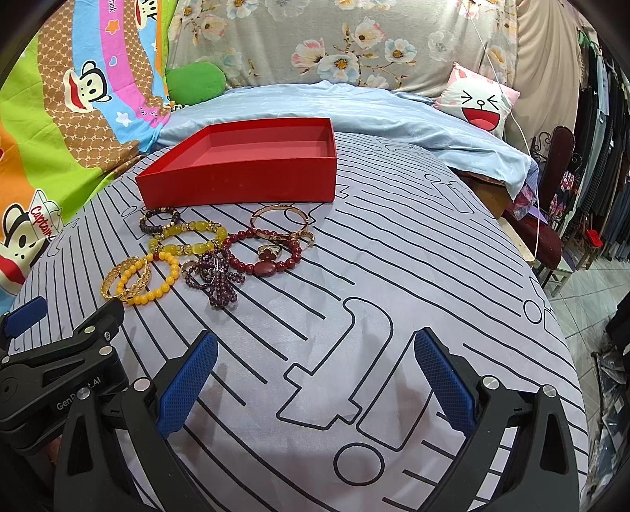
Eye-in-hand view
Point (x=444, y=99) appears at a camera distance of 34.4 inches.
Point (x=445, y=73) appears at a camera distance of 34.3 inches.
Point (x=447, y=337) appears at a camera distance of 5.7 inches.
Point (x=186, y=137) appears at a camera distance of 20.6 inches.
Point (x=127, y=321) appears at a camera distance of 5.7 inches.
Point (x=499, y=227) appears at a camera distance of 9.7 inches.
